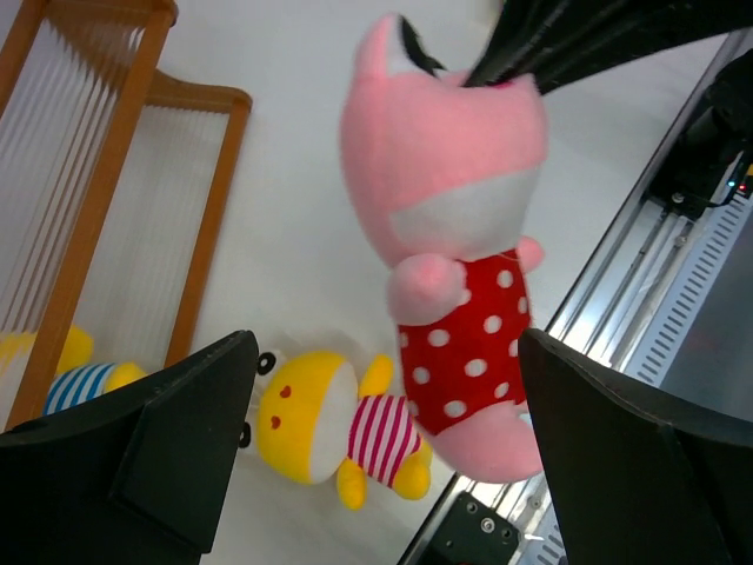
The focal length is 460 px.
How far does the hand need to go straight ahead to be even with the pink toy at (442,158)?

approx. 58 millimeters

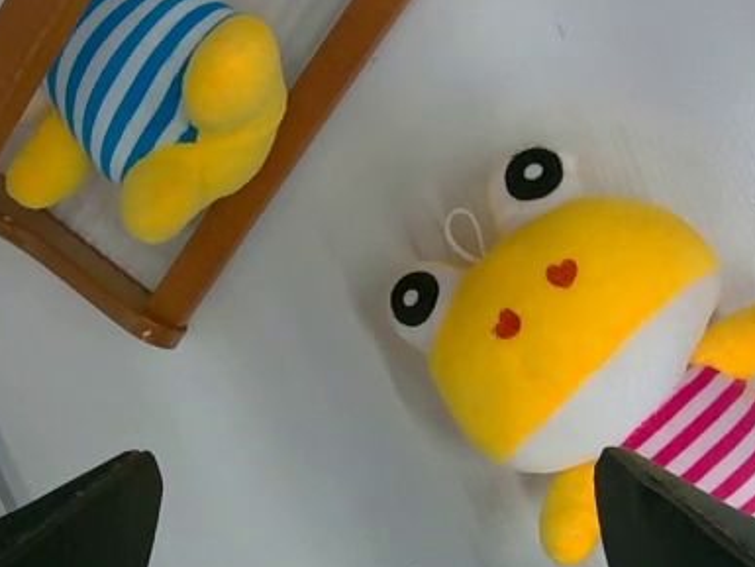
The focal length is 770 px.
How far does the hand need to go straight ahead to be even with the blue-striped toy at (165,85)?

approx. 182 millimeters

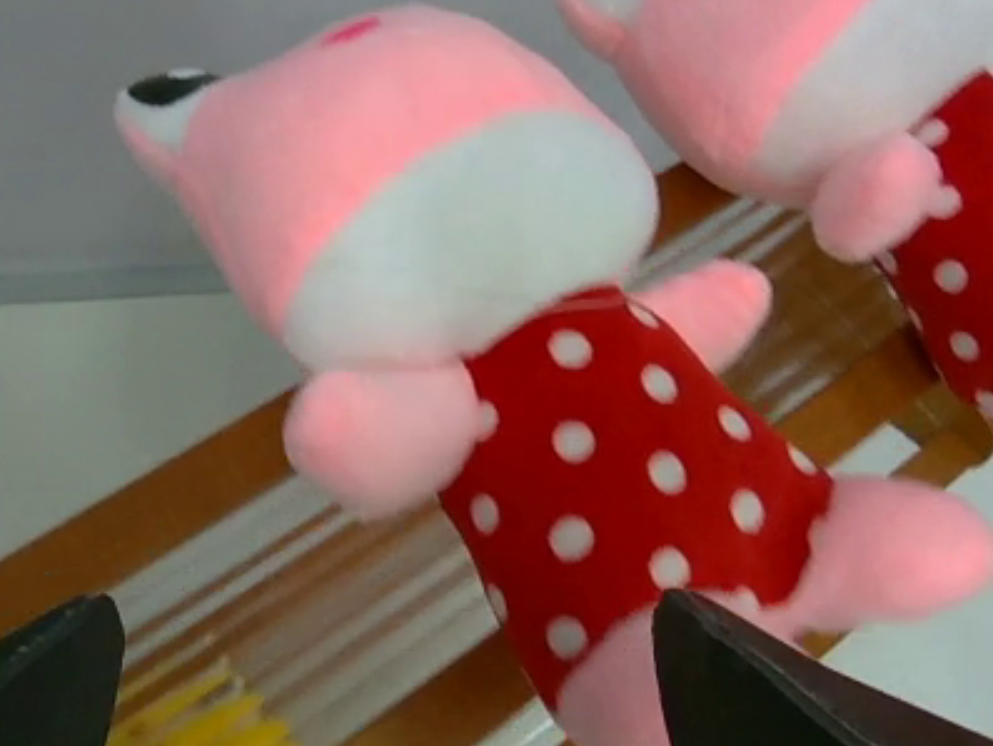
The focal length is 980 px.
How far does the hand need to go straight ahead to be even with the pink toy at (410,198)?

approx. 82 millimeters

